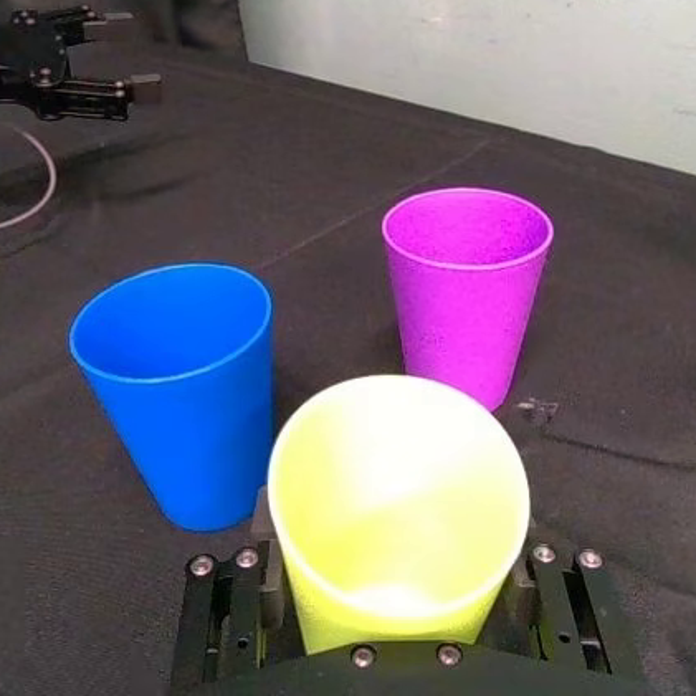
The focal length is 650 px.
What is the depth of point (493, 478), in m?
0.157
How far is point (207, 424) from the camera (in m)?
0.197
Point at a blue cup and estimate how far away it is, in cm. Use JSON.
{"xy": [171, 348], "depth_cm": 24.5}
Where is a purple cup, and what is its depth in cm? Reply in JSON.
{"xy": [468, 248], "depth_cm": 28.6}
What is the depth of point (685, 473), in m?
0.246
